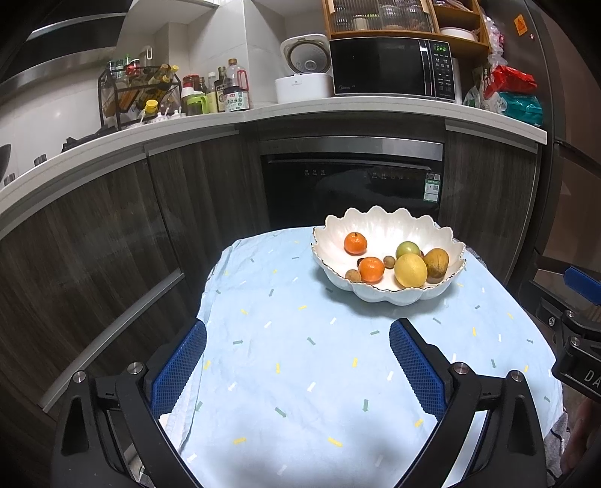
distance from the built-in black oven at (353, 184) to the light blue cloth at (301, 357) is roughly 21.5 inches
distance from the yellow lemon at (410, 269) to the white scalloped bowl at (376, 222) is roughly 7.5 inches
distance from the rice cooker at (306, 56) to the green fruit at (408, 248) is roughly 41.0 inches
